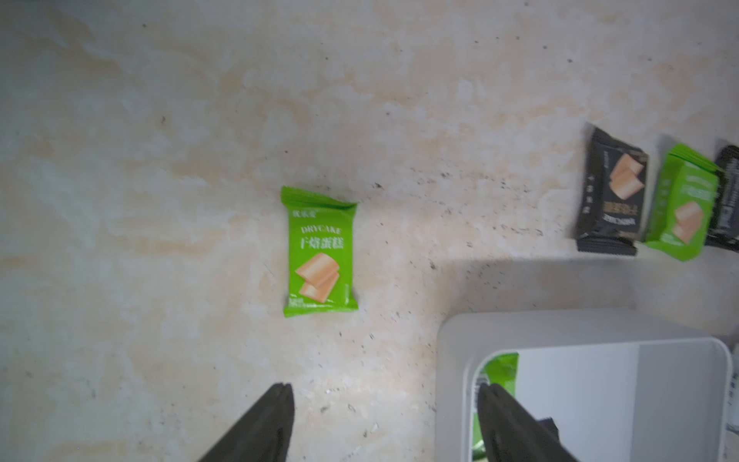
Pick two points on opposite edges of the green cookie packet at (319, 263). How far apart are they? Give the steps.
Physical size ≈ 7.8 cm
Opposite edges: (318, 193), (321, 311)
Size in the image = √((321 - 318)² + (311 - 193)²) = 118 px
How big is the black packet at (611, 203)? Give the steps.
Physical size ≈ 8.5 cm
Opposite edges: (604, 253), (620, 141)
Size in the image = √((620 - 604)² + (253 - 141)²) = 113 px
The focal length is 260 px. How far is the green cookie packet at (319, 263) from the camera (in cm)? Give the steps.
Depth = focal length × physical size / size in the image = 260 × 7.8 / 118 = 17.2 cm
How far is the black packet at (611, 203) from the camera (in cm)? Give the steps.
Depth = focal length × physical size / size in the image = 260 × 8.5 / 113 = 19.6 cm
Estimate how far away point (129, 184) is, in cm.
17.4
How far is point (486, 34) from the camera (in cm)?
19.4
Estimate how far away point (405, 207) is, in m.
0.196
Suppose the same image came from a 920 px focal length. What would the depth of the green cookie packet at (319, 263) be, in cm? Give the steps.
Depth = focal length × physical size / size in the image = 920 × 7.8 / 118 = 60.8 cm
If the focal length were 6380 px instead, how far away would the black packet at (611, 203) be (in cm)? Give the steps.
Depth = focal length × physical size / size in the image = 6380 × 8.5 / 113 = 479.9 cm
